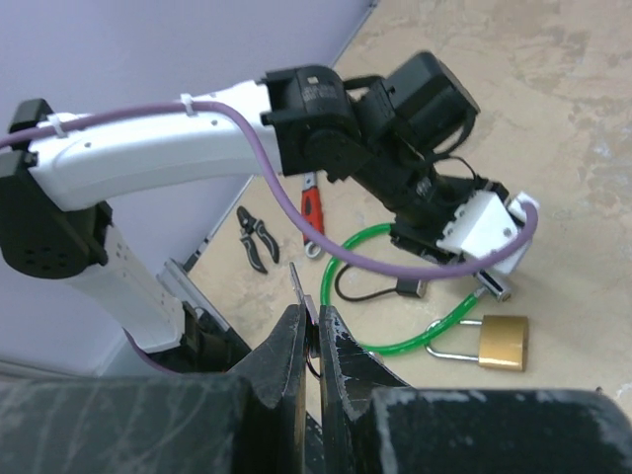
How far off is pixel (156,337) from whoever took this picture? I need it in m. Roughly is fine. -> It's roughly 0.53 m from the lens.
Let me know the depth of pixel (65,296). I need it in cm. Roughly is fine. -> 78 cm.
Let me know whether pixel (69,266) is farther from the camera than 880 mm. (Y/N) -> N.
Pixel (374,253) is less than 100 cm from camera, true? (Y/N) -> Y.
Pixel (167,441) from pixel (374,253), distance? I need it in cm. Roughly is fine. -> Around 58 cm, point to point.
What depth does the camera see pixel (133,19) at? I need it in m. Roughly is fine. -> Approximately 0.68 m.
